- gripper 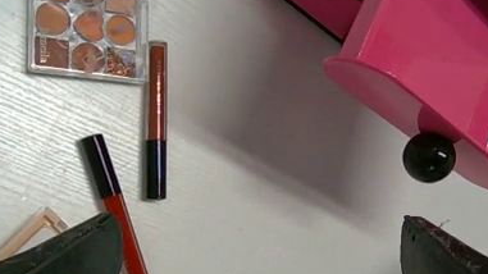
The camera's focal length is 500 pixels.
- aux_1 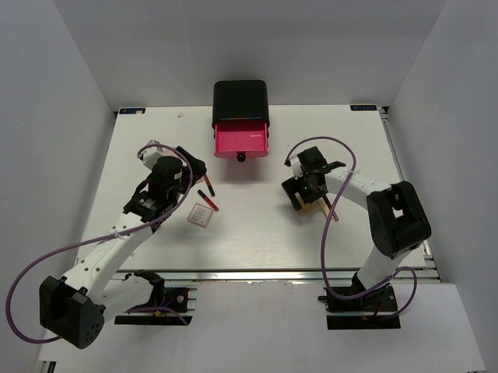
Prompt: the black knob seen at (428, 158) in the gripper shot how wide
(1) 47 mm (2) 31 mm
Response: (2)

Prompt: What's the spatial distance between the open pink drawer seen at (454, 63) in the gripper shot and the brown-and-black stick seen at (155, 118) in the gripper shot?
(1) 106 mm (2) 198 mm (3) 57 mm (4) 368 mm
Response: (2)

